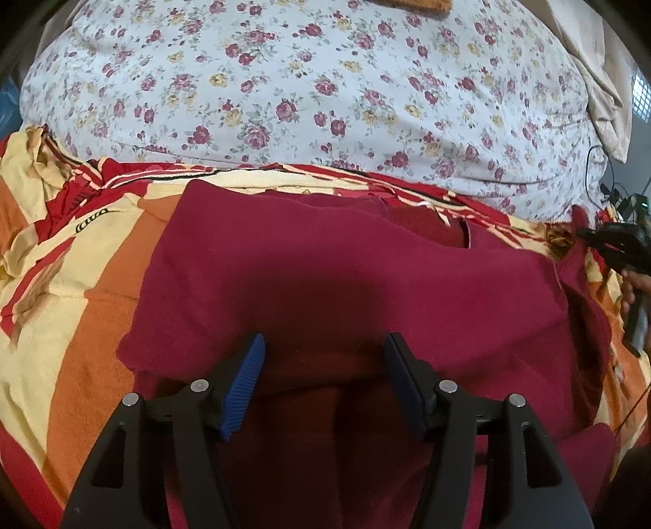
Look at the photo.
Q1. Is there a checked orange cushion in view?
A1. No

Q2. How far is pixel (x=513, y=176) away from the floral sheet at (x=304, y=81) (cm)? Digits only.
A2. 36.0

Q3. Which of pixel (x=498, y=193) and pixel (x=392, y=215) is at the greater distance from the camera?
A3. pixel (x=498, y=193)

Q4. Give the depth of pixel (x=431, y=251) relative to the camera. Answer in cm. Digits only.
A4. 17.2

